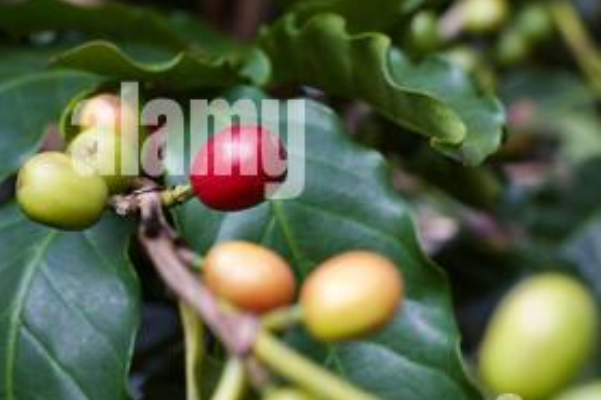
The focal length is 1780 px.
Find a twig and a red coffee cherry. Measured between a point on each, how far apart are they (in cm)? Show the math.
Twig: pixel (266, 344), depth ≈ 22.1 cm
Red coffee cherry: pixel (238, 167), depth ≈ 26.3 cm
Difference in the image plane ≈ 2.2 cm
Depth difference = 26.3 - 22.1 = 4.2 cm
Distance = sqrt(difference in the image plane^2 + depth difference^2) = sqrt(2.2^2 + 4.2^2) = 4.7 cm
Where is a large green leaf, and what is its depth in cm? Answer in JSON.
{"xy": [338, 228], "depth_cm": 31.6}
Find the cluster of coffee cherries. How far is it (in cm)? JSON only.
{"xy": [119, 167], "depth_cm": 27.8}
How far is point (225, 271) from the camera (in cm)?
22.9
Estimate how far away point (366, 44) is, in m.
0.312
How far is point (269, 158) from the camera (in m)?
0.269
